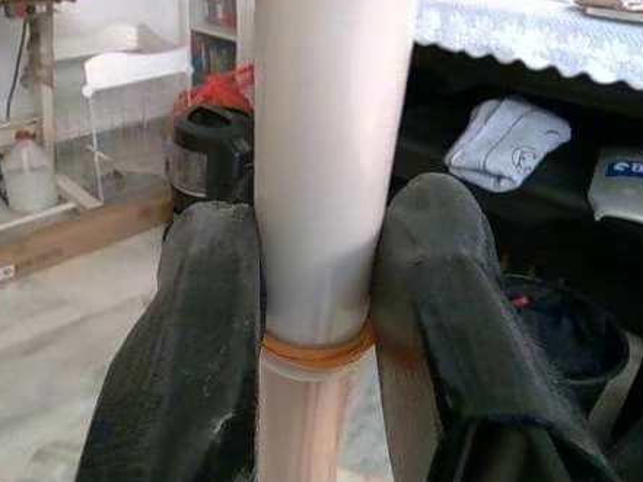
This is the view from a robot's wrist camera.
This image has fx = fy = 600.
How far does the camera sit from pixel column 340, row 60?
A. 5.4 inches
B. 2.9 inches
B
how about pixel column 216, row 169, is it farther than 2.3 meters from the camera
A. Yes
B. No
B
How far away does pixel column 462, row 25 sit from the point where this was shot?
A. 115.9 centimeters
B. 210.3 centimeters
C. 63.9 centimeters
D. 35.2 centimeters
A
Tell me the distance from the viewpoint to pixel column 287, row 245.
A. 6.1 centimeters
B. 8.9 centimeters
B
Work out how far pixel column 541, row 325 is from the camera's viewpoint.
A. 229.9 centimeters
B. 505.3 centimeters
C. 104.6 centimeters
C
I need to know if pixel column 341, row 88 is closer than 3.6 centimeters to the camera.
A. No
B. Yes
A
